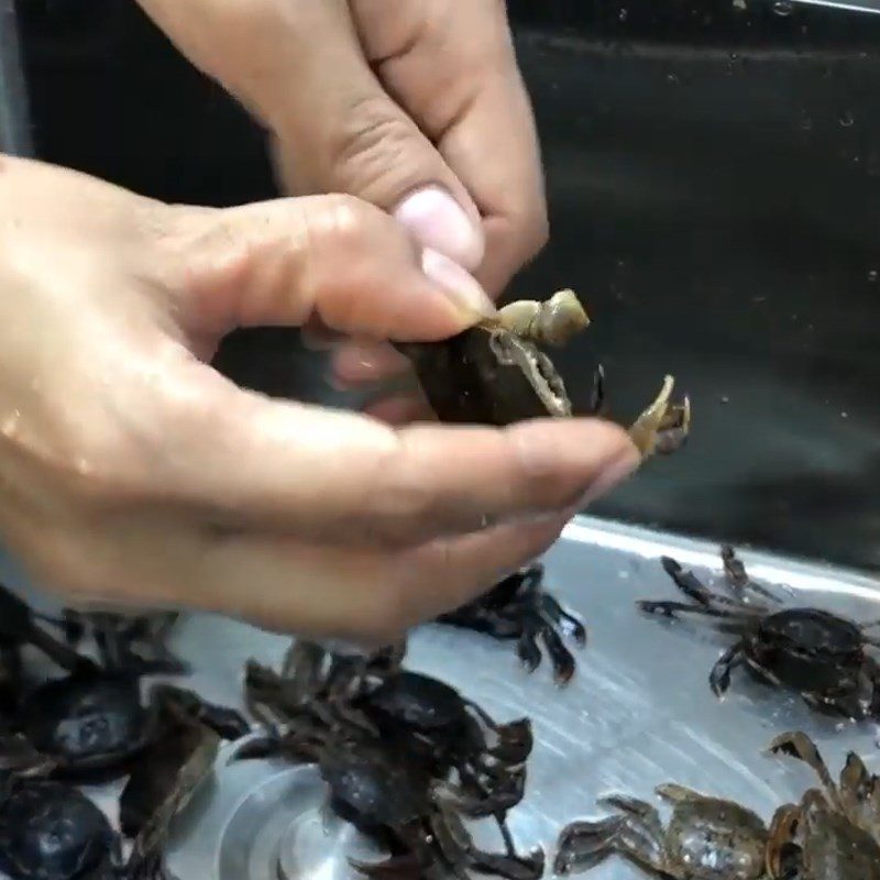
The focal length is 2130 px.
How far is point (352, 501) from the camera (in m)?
0.313
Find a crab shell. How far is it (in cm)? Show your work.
Pixel: (488, 377)
Opposite edges: (396, 347), (568, 397)
Apparent size = sqrt((568 - 396)^2 + (397 - 347)^2) = 179 px
Real size ≈ 3.0 cm
Depth = focal length * real size / apparent size = 2130 * 3.0 / 179 = 35.7 cm
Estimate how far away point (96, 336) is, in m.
0.316
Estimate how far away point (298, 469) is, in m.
0.310
